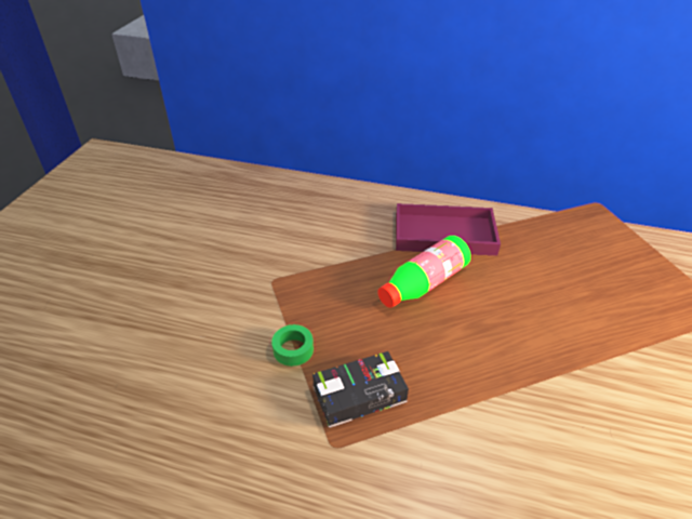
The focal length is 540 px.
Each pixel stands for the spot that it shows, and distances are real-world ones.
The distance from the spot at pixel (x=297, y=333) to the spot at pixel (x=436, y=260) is 0.211 meters.
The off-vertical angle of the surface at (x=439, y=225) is 90°.
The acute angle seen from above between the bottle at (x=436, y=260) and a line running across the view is 41°.
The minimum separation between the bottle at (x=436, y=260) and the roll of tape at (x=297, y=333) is 0.109 meters.
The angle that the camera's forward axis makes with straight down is 48°.
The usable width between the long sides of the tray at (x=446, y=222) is 0.081 meters.
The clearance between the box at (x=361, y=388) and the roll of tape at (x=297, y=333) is 0.036 meters.
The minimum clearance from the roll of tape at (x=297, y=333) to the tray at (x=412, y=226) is 0.211 meters.
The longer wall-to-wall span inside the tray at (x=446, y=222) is 0.144 meters.
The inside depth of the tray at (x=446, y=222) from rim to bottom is 0.018 meters.
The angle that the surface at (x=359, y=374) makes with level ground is 0°.
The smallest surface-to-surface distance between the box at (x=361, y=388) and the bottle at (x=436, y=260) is 0.079 meters.
